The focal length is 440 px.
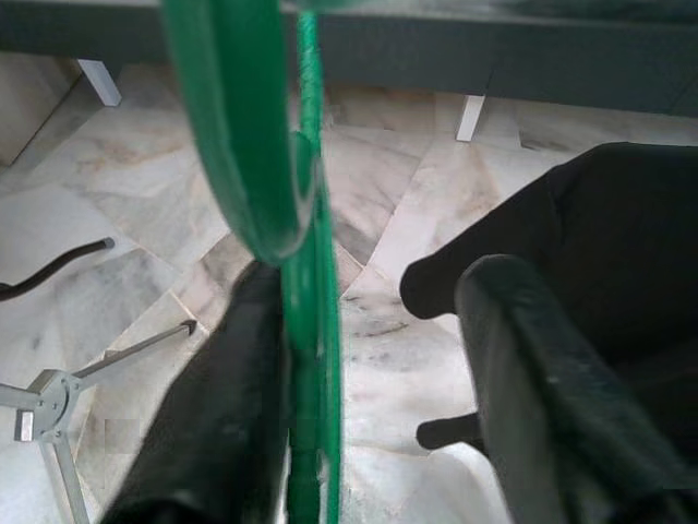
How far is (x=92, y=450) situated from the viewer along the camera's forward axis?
0.723m

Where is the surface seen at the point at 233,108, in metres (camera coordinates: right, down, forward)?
(-0.014, -0.019, 0.053)

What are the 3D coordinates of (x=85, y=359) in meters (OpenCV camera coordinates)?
(-0.484, 0.177, 0.803)

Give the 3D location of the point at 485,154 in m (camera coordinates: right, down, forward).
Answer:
(0.335, -0.265, 1.063)

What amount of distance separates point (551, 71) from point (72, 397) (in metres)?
0.947

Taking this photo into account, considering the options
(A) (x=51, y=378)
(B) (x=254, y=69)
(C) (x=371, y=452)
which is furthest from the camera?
(C) (x=371, y=452)

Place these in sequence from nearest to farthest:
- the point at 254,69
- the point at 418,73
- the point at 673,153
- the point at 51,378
the point at 254,69, the point at 673,153, the point at 51,378, the point at 418,73

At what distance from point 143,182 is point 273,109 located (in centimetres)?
108.7

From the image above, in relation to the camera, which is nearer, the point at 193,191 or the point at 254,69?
the point at 254,69

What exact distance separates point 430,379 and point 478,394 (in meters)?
0.735

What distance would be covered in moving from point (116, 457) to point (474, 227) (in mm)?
706

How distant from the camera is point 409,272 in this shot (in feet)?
1.417

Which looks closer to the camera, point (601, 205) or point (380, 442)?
point (601, 205)

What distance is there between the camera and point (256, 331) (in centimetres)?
6.8

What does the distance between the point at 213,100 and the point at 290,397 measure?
47 millimetres

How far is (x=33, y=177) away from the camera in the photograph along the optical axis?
1031mm

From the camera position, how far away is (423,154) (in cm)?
106.9

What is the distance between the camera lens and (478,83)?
0.865m

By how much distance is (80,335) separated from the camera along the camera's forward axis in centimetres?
82.7

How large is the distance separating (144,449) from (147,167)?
1.115m

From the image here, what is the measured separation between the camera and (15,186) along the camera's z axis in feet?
3.333

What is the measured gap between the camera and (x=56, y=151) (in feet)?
3.529
